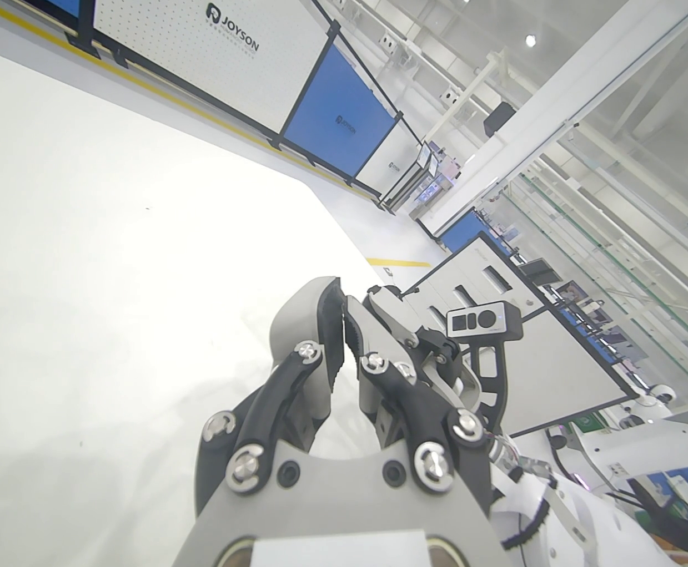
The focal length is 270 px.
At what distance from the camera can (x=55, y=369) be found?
147 mm

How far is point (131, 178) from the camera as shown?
11.26 inches

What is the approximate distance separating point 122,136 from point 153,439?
0.36 metres

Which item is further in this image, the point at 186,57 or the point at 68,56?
the point at 186,57

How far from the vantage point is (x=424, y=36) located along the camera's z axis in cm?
443.6

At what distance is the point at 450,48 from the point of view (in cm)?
425.8

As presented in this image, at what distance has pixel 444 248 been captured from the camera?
4.05m

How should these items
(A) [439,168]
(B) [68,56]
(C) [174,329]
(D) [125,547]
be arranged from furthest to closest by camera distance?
(A) [439,168], (B) [68,56], (C) [174,329], (D) [125,547]

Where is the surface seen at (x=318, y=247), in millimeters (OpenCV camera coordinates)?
(-49, -69, 481)

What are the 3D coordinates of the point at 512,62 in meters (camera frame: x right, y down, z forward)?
(2.572, -3.383, 3.924)

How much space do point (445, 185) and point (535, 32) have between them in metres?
2.19

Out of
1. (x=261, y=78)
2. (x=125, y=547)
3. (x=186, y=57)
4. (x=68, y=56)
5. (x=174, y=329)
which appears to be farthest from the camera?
(x=261, y=78)

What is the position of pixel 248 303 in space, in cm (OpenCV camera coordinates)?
(-11.0, 2.4, 28.3)

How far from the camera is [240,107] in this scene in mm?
2035

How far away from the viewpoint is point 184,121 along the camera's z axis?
5.420ft

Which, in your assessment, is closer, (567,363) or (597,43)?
(567,363)

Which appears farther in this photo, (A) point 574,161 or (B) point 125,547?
(A) point 574,161

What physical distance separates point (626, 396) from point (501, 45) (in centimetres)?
535.8

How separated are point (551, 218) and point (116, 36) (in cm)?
545.0

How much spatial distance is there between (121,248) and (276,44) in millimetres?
2314

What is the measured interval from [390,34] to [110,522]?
6.00m

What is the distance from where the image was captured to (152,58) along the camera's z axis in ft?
5.23

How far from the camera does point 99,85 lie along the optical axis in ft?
4.32
